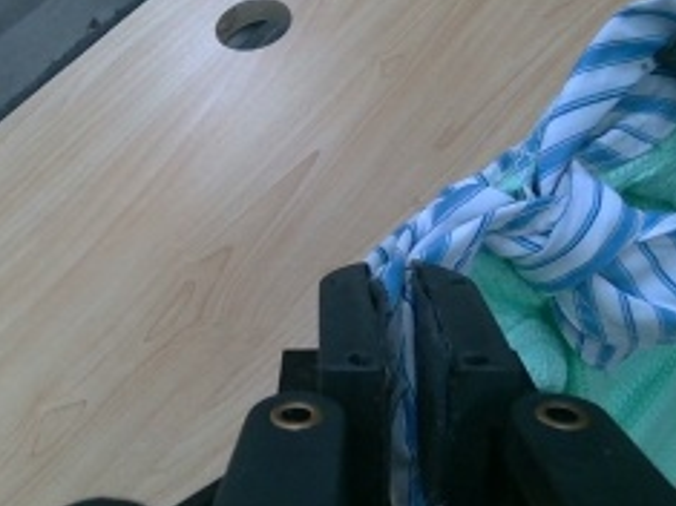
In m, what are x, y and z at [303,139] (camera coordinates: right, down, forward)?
(-0.019, -0.061, 0.342)

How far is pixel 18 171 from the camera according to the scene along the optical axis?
35.7 cm

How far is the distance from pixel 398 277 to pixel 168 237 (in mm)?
237

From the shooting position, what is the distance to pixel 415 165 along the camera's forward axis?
323mm

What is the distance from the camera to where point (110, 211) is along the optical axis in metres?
0.333

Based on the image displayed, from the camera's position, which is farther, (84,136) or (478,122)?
(84,136)

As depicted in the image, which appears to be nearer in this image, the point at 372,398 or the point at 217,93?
the point at 372,398

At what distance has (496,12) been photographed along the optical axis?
1.226ft

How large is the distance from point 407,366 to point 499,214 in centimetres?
2.8

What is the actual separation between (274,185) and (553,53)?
17.2cm

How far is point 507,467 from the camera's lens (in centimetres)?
6.9

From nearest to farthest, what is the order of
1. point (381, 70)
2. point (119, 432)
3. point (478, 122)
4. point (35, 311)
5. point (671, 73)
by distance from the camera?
point (671, 73) < point (119, 432) < point (35, 311) < point (478, 122) < point (381, 70)

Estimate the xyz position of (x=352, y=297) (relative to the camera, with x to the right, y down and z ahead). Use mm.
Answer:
(2, 7, 94)

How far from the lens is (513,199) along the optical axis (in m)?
0.102

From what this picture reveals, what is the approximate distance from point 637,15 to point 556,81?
0.730 ft

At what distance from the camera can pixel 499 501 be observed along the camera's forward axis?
0.243ft

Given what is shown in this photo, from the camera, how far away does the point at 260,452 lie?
0.064 m

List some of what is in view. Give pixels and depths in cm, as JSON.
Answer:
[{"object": "knot", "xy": [542, 208], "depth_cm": 10.1}]
